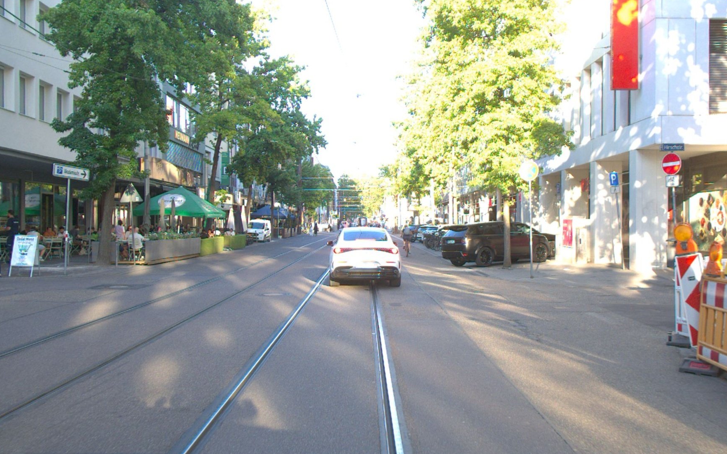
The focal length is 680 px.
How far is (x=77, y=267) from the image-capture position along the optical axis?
24197mm

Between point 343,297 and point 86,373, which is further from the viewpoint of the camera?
point 343,297

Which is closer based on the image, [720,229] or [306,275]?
[306,275]

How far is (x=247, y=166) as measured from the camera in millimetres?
53559

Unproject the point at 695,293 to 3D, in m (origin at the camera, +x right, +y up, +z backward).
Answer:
(3.90, -0.75, -7.92)

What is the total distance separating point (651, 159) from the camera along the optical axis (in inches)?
867

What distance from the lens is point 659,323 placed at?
11.2 meters

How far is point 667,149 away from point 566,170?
11187mm

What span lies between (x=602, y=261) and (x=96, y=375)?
2239cm

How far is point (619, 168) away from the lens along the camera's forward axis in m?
25.6

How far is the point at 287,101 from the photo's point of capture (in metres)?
55.7

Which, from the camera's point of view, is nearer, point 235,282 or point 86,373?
point 86,373

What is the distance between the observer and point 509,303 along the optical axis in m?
13.7

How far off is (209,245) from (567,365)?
3027cm

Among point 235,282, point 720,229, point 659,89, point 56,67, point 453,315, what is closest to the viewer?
point 453,315

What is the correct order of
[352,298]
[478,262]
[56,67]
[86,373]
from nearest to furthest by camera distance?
1. [86,373]
2. [352,298]
3. [478,262]
4. [56,67]

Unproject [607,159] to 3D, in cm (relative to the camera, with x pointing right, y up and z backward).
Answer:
(930, 246, -2571)

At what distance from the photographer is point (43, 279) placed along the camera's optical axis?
1993cm

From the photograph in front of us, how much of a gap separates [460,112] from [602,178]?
19.6ft

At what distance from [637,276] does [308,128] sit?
3909 centimetres

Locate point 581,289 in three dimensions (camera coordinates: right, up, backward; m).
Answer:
(5.46, -1.49, -16.98)

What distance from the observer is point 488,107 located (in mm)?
25855

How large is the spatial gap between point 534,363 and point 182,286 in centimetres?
1159
